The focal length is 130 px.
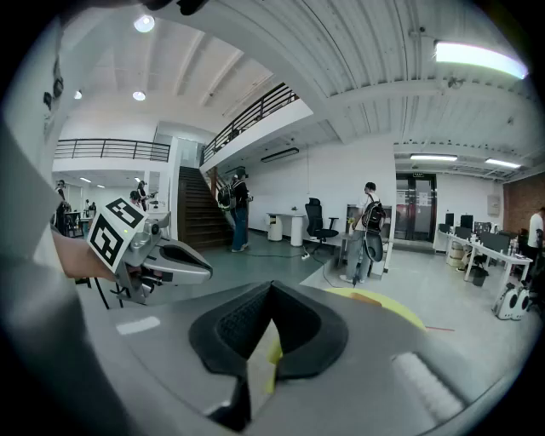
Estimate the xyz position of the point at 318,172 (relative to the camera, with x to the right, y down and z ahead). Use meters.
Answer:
(1.101, -1.082, 2.891)

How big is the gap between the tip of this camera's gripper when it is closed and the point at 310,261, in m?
2.18

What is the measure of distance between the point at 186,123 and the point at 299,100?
571.6cm

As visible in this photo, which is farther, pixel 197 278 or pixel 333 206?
pixel 333 206

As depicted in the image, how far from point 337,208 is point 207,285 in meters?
2.72

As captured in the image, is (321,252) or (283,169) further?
(283,169)

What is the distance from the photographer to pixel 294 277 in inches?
60.47

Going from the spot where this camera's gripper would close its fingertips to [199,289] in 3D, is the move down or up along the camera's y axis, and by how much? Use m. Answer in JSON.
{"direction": "down", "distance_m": 0.704}

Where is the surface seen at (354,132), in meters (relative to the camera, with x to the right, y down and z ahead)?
(1.741, -1.798, 2.138)

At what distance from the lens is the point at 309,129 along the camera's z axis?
7.764 feet

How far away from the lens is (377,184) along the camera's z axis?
2.03 m

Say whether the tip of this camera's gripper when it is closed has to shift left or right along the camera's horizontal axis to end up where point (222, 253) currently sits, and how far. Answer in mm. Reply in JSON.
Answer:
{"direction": "left", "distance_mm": 899}

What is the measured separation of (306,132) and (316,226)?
2067 mm

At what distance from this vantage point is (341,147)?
2462 millimetres

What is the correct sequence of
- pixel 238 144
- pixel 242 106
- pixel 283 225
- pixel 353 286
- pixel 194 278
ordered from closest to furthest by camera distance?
pixel 194 278, pixel 353 286, pixel 238 144, pixel 283 225, pixel 242 106

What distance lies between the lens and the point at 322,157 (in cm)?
279.8

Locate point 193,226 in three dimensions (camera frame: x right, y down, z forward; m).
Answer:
(-1.756, 0.215, 2.596)

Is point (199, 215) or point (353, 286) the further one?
point (199, 215)

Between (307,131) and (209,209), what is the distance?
3.16 meters

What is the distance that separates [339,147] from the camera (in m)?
2.50

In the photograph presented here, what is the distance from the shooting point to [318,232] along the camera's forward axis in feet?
8.15

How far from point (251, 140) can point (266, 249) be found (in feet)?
7.85

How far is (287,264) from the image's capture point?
1912 millimetres

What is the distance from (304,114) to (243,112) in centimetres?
230.2

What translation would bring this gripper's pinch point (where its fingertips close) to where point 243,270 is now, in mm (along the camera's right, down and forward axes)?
(-393, 674, 1548)

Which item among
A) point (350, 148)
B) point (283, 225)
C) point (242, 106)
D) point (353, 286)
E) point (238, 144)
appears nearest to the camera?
point (353, 286)

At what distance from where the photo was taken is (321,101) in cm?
132.7
